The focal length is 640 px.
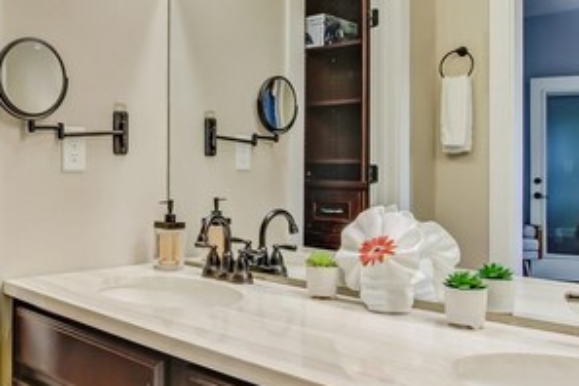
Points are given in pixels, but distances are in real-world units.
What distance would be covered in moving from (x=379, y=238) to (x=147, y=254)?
806 millimetres

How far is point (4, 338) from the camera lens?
1623 mm

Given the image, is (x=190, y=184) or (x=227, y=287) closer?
(x=227, y=287)

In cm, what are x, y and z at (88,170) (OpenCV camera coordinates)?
(-59, -6, 180)

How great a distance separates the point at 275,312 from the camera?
142 centimetres

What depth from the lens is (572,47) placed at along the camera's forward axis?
139 cm

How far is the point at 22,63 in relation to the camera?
5.22 feet

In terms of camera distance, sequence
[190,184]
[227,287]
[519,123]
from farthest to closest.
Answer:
[190,184], [227,287], [519,123]

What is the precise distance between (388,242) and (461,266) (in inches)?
6.5

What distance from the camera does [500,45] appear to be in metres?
1.46

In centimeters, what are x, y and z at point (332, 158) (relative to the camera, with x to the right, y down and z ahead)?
(11, -9, 175)

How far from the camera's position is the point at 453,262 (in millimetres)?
1527

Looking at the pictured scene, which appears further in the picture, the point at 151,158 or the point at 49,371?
the point at 151,158

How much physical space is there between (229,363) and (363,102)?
84 cm

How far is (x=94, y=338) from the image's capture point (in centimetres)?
135

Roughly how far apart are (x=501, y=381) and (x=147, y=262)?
1.13 m

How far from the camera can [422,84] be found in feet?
5.11

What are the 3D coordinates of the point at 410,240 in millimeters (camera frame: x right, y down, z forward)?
(255, 102, 1504)

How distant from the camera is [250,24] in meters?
1.93

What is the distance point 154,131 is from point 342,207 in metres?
0.66

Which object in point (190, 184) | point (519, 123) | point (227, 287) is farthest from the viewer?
point (190, 184)

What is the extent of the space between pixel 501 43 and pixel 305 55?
0.53 metres

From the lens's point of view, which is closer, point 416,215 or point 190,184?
point 416,215
